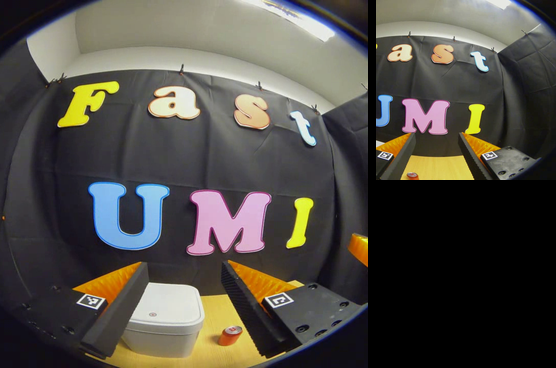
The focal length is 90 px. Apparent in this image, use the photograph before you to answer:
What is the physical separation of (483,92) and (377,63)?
3.310ft

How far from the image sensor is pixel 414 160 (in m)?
0.46

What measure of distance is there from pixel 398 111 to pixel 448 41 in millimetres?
956

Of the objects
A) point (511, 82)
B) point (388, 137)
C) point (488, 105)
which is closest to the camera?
point (388, 137)

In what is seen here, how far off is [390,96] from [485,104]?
817 mm

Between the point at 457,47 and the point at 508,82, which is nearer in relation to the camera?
the point at 457,47

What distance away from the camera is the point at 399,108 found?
1.631 feet

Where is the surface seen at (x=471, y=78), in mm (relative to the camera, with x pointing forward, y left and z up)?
(830, -50, 116)

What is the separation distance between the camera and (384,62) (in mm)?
492

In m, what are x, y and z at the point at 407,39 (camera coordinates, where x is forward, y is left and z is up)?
(0.644, 0.534, 0.614)

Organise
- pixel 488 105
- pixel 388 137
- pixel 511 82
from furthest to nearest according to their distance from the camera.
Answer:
pixel 511 82 > pixel 488 105 > pixel 388 137

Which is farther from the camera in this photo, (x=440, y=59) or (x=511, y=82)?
(x=511, y=82)

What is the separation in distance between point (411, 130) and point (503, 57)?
1.48m

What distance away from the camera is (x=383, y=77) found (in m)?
0.47

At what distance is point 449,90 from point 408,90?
318mm

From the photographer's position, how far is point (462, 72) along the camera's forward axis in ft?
2.63

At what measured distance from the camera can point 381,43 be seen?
1.496ft

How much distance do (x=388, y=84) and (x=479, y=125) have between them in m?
0.86

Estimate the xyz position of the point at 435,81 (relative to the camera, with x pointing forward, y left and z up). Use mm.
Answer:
(666, 233, 79)

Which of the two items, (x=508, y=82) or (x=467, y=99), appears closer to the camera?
(x=467, y=99)

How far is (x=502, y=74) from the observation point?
1.11m

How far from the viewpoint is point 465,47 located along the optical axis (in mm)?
970

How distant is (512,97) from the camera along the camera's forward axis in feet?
3.08
